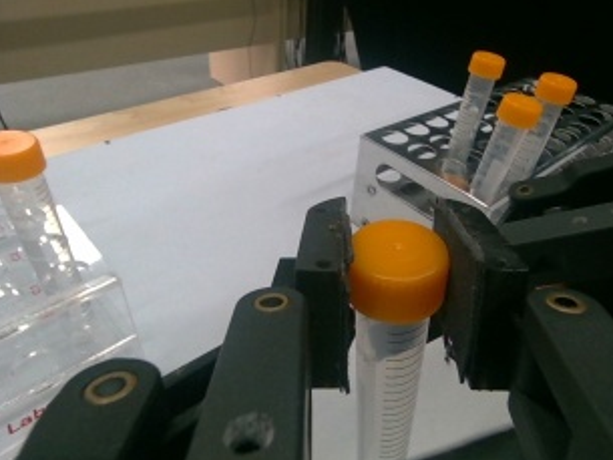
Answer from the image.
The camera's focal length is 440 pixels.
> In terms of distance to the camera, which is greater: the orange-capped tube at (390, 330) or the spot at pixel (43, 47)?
The spot at pixel (43, 47)
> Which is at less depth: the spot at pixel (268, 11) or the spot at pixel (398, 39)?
The spot at pixel (398, 39)
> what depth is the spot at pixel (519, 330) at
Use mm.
72 mm
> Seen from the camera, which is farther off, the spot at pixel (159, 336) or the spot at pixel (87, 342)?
The spot at pixel (159, 336)
